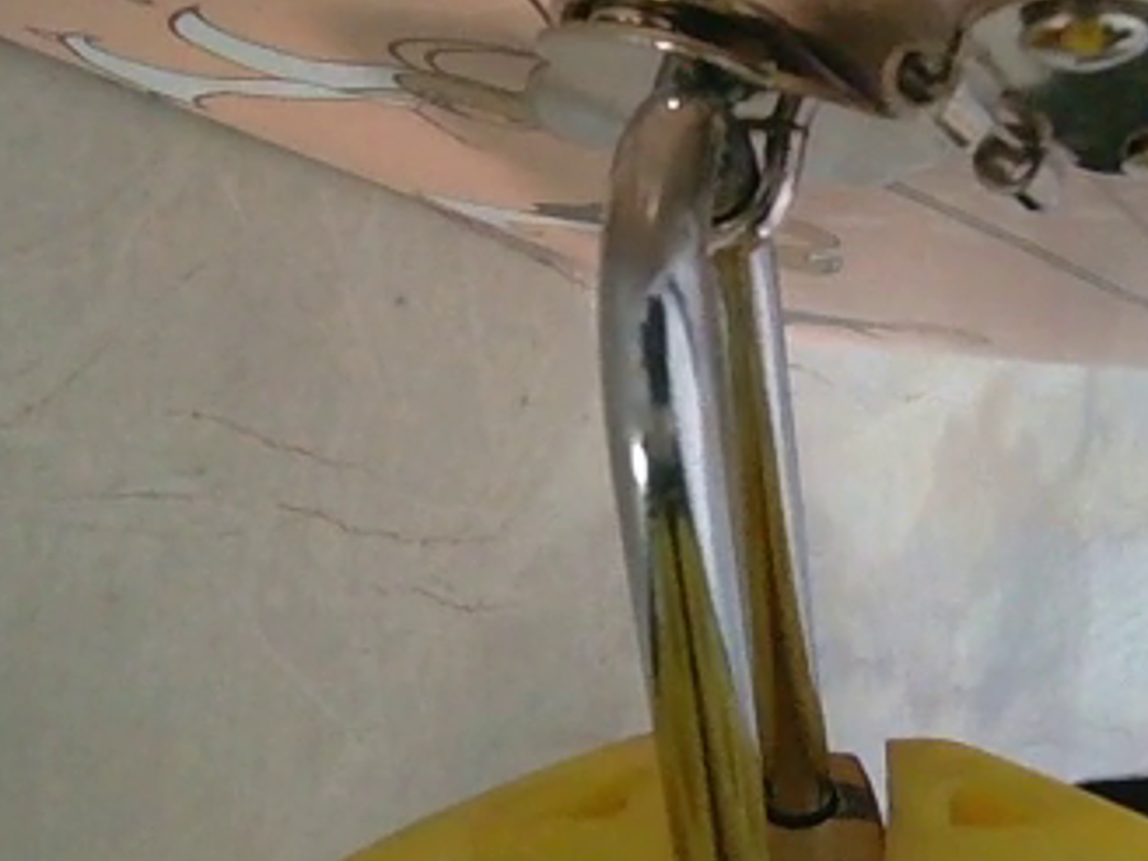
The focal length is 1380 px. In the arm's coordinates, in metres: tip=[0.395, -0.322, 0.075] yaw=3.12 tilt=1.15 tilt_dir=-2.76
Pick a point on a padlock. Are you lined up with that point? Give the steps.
Padlock: at (684, 544)
Spot straight below the gripper: (242, 697)
Offset right in the picture ≈ -0.028 m (measured in the arm's xy plane; from this camera angle, the point appears right of the landing spot)
Offset up in the picture ≈ 0.027 m
Picture right, in the arm's axes = (cos(yaw), sin(yaw)) = (cos(3.12), sin(3.12)) = (-1.000, 0.022)
Picture up, in the arm's axes = (-sin(yaw), cos(yaw)) = (-0.022, -1.000)
Move = offset right * picture right + offset up * picture up = -0.028 * (-1.000, 0.022) + 0.027 * (-0.022, -1.000) = (0.027, -0.028) m
Goal = tip + move = (0.395, -0.322) + (0.027, -0.028) = (0.422, -0.350) m
Length of the move = sqrt(0.027^2 + (-0.028)^2) = 0.039 m
Lined up (within 0.02 m)? 0.039 >= 0.02, so no
